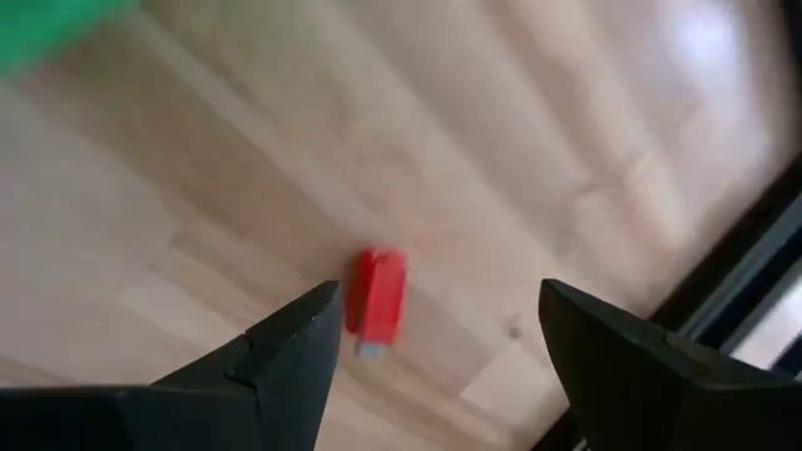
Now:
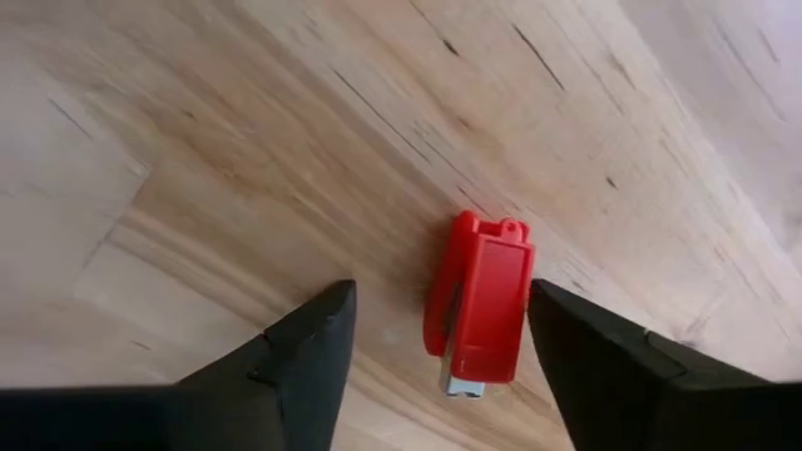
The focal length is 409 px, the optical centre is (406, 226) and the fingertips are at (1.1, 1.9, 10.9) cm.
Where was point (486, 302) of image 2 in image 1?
[380, 298]
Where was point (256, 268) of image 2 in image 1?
[243, 285]
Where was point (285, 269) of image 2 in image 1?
[261, 286]
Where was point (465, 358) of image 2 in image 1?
[369, 335]
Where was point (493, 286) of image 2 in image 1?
[384, 289]
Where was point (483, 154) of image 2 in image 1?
[377, 215]
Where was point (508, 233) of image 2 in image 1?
[393, 260]
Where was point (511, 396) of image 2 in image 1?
[394, 359]
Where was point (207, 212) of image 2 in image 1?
[215, 249]
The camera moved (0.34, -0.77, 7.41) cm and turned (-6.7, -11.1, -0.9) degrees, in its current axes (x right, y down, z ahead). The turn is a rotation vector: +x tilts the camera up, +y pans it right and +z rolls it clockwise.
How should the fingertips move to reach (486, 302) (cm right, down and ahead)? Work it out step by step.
In image 1: (380, 298)
Lens distortion: small
Without the rotation = (380, 298) rotated by (6.7, 11.1, 0.9) degrees = (459, 250)
Disparity in y = 250 − 302 = -52 px
Pixels from centre = 250 − 226 = 24 px
Depth = (focal length × move down − pixels from centre × move ahead) ÷ disparity = (409 × (-0.77) − 24 × 7.41) ÷ (-52) = (-314.93 − 177.84) ÷ (-52) = -492.77 ÷ (-52) = 9.5 cm
Right of the camera = (x − centre x) × depth ÷ focal length = (486 − 406) × 9.5 ÷ 409 = 1.9 cm
Down from the camera = (y − centre y) × depth ÷ focal length = (302 − 226) × 9.5 ÷ 409 = 1.8 cm
From the fingertips = (right, down, depth) − fingertips = (1.9, 1.8, 9.5) − (1.1, 1.9, 10.9) = (0.8, -0.1, -1.4) cm
Between the fingers? yes
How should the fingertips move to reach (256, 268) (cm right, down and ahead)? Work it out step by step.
In image 1: (243, 285)
Lens distortion: small
Without the rotation = (243, 285) rotated by (6.7, 11.1, 0.9) degrees = (330, 233)
Disparity in x = 330 − 256 = 74 px
Pixels from centre = 330 − 406 = -76 px
Depth = (focal length × move right − pixels from centre × move ahead) ÷ disparity = (409 × 0.34 − (-76) × 7.41) ÷ 74 = (139.06 − (-563.16)) ÷ 74 = 702.22 ÷ 74 = 9.5 cm
Right of the camera = (x − centre x) × depth ÷ focal length = (256 − 406) × 9.5 ÷ 409 = -3.5 cm
Down from the camera = (y − centre y) × depth ÷ focal length = (268 − 226) × 9.5 ÷ 409 = 1.0 cm
From the fingertips = (right, down, depth) − fingertips = (-3.5, 1.0, 9.5) − (1.1, 1.9, 10.9) = (-4.6, -0.9, -1.4) cm
Between the fingers? maybe
